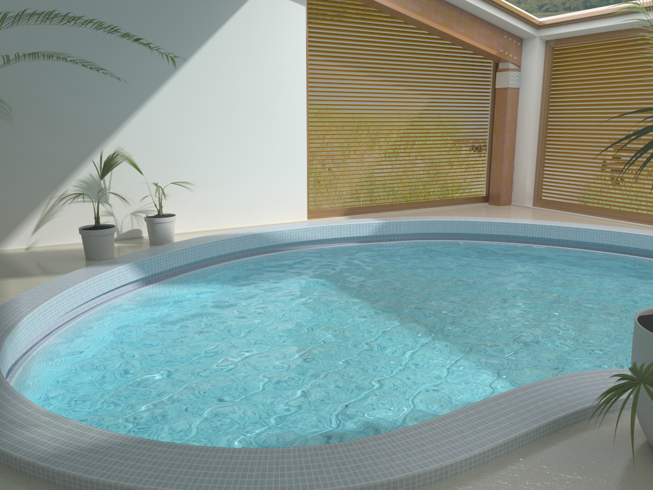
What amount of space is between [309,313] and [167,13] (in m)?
4.65

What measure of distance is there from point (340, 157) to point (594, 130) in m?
7.92

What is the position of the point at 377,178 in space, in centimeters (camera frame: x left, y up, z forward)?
(-147, 193, 1640)

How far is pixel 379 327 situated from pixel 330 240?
353cm

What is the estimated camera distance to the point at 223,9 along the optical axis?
7866 mm

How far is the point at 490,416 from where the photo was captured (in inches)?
118

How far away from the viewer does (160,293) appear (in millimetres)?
6223

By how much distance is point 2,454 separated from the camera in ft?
8.77

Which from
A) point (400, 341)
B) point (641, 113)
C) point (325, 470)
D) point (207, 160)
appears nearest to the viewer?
point (325, 470)

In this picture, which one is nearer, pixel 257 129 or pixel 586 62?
pixel 257 129

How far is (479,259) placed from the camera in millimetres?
7736

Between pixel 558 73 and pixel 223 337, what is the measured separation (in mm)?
8354

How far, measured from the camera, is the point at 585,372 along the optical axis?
351 cm

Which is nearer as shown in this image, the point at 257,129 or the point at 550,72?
the point at 257,129

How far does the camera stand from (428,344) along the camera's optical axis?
482 centimetres

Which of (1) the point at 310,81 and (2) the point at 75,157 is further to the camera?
(1) the point at 310,81

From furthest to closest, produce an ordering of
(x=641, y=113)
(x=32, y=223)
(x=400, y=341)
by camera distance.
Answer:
1. (x=641, y=113)
2. (x=32, y=223)
3. (x=400, y=341)

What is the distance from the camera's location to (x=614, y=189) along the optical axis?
377 inches

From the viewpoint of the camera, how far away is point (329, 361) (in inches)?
176

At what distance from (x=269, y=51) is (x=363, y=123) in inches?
319

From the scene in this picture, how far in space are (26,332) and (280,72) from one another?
17.8 ft

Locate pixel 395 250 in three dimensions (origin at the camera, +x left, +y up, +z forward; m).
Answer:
(-1.02, -0.08, 8.30)

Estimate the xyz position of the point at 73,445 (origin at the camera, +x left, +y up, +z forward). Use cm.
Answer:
(122, -96, 272)
